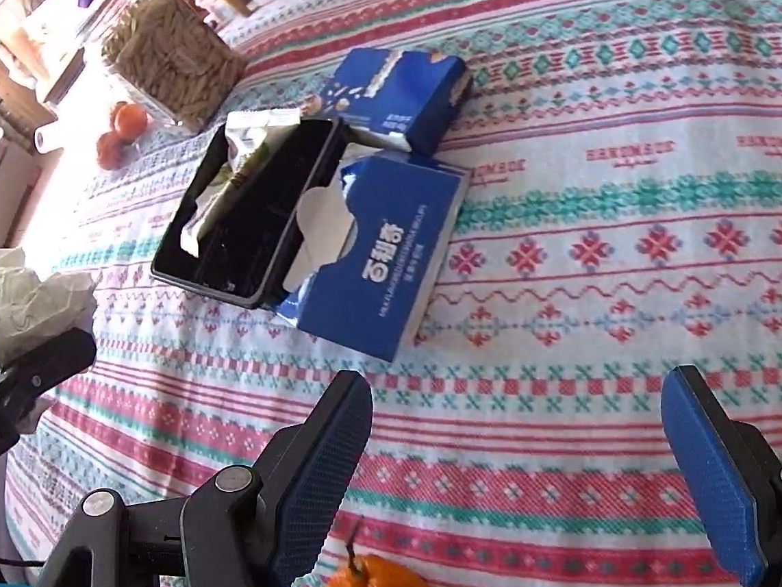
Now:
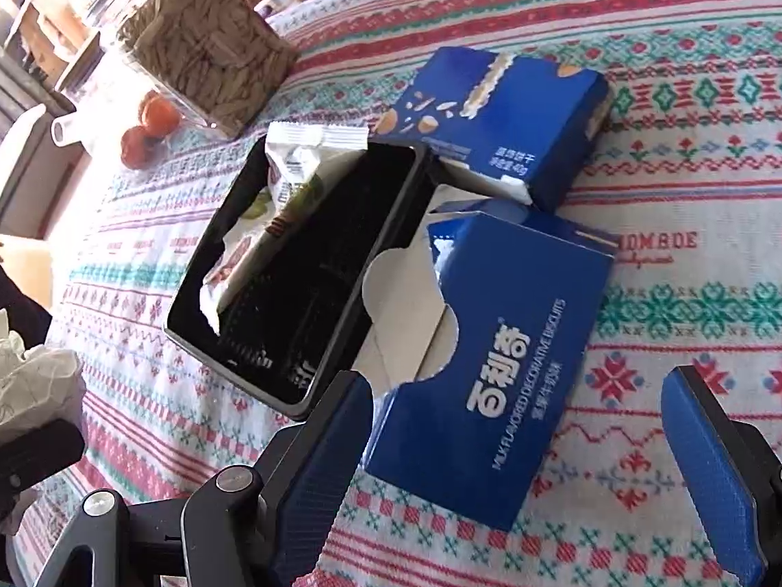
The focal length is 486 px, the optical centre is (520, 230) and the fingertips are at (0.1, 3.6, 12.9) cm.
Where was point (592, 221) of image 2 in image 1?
[455, 160]
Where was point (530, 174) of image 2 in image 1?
[408, 128]
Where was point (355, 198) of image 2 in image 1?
[293, 162]
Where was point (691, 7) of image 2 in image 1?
[541, 2]
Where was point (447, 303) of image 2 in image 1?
[352, 216]
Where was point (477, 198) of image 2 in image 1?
[374, 150]
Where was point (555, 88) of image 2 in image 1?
[429, 70]
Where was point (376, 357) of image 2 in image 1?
[307, 259]
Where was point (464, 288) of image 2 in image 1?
[362, 203]
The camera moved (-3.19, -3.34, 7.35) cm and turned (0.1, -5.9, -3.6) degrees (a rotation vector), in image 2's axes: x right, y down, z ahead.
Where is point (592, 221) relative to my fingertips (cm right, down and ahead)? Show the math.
In image 1: (455, 160)
Lens distortion: small
Corrected for the turn = (455, 160) rotated by (-0.1, 5.9, 3.6) degrees = (510, 159)
Parallax in x = 510 - 592 = -82 px
Pixels from centre = 510 - 520 = -10 px
Depth = (focal length * move right - pixels from centre * move ahead) / parallax = (486 * (-3.19) - (-10) * 7.35) / (-82) = (-1550.34 - (-73.5)) / (-82) = -1476.84 / (-82) = 18.0 cm
Right of the camera = (x - centre x) * depth / focal length = (592 - 520) * 18.0 / 486 = 2.7 cm
Down from the camera = (y - centre y) * depth / focal length = (221 - 230) * 18.0 / 486 = -0.3 cm
From the fingertips = (right, down, depth) - fingertips = (2.7, -0.3, 18.0) - (0.1, 3.6, 12.9) = (2.6, -3.9, 5.1) cm
Between the fingers? no
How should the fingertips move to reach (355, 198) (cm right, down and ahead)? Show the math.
In image 1: (293, 162)
Lens distortion: too large to triangulate
Depth by eye ≈ 17.8 cm
Right of the camera ≈ -6.3 cm
Down from the camera ≈ -1.2 cm
From the fingertips = (right, down, depth) - fingertips = (-6.3, -1.2, 17.8) - (0.1, 3.6, 12.9) = (-6.4, -4.8, 4.9) cm
Between the fingers? no
